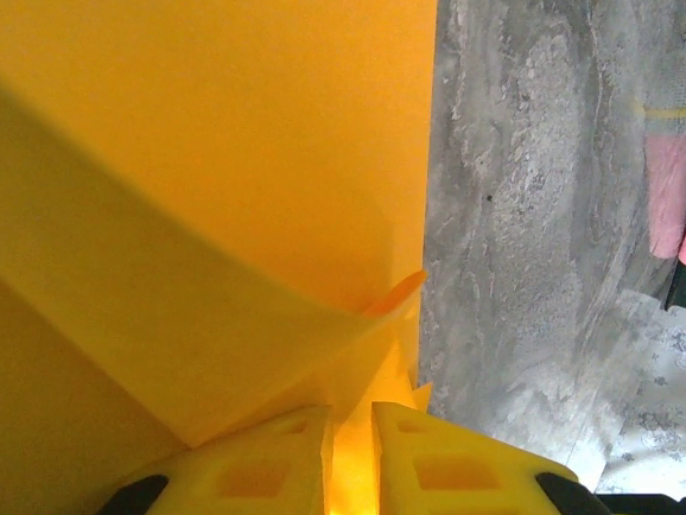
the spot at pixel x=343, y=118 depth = 0.069 m
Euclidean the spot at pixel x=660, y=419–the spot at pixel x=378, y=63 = 0.695 m
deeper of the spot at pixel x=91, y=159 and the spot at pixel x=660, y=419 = the spot at pixel x=660, y=419
